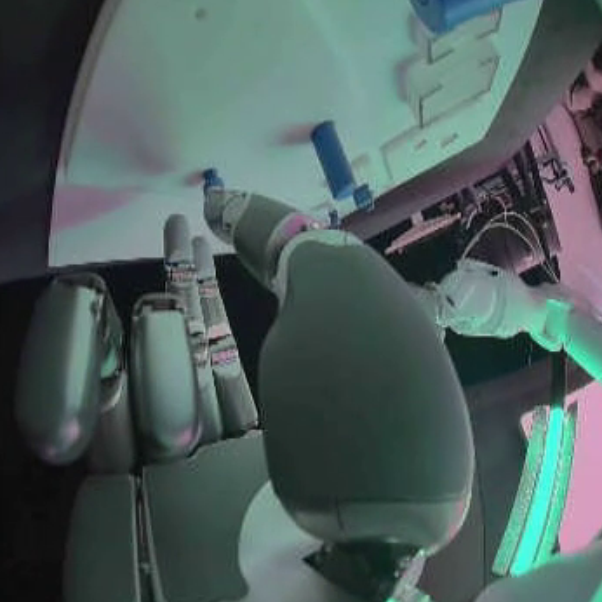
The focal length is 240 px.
Can you tell me which is farther away, the spot at pixel (331,65) or the spot at pixel (138,91)?
spot at pixel (331,65)

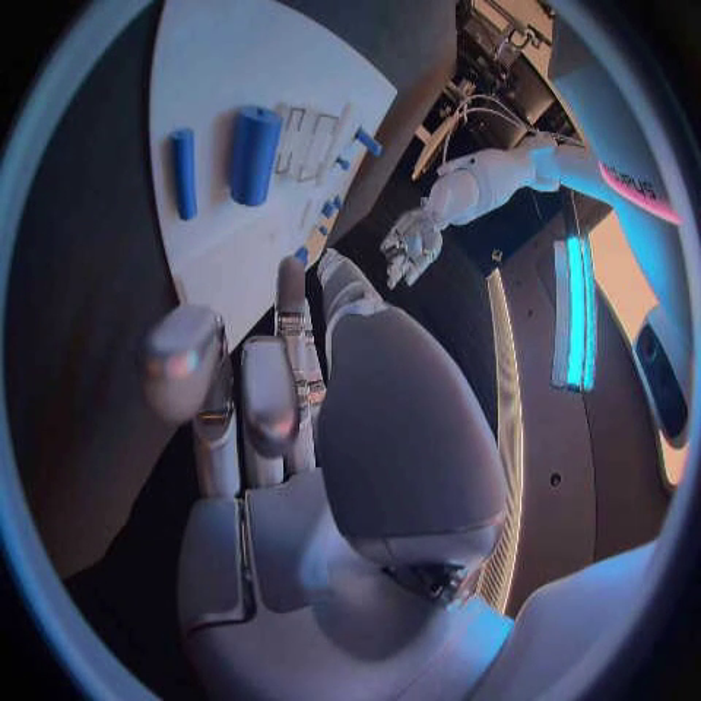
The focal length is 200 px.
Can you tell me which is farther away, the spot at pixel (237,308) or the spot at pixel (513,387)?
spot at pixel (513,387)

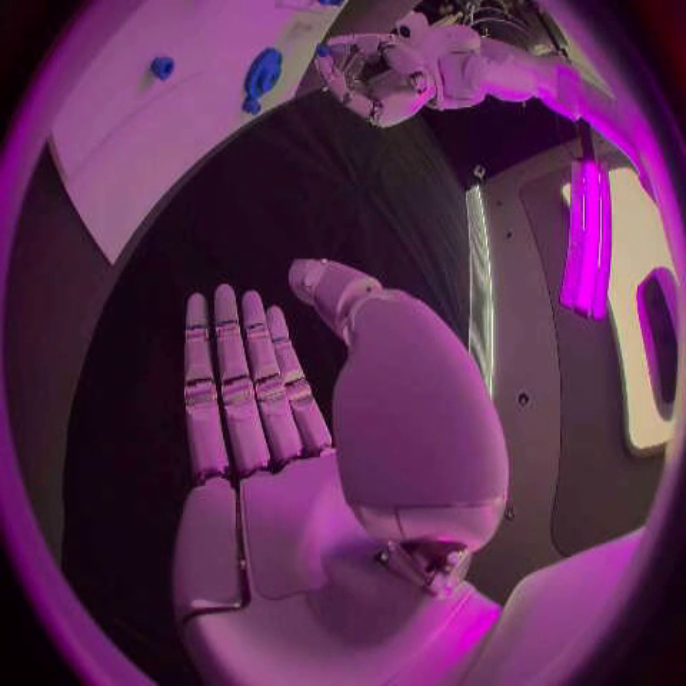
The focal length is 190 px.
Can you tell me which is farther away, the spot at pixel (498,257) or the spot at pixel (475,239)?
spot at pixel (475,239)

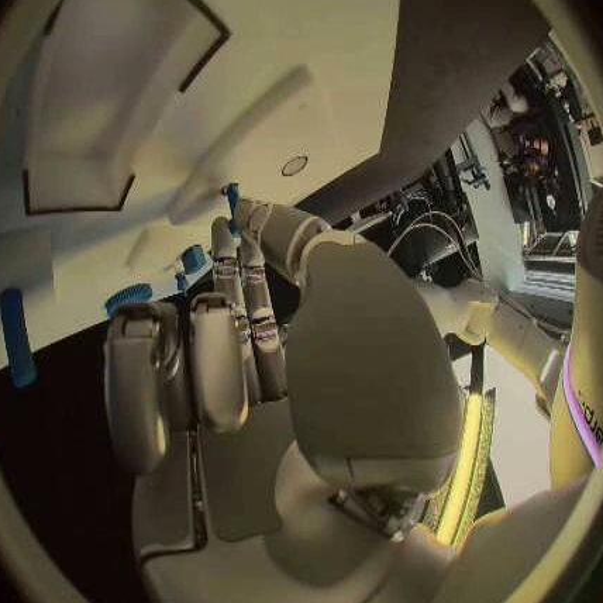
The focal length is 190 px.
Can you tell me which is farther away, the spot at pixel (168,214) or the spot at pixel (278,175)?
spot at pixel (278,175)

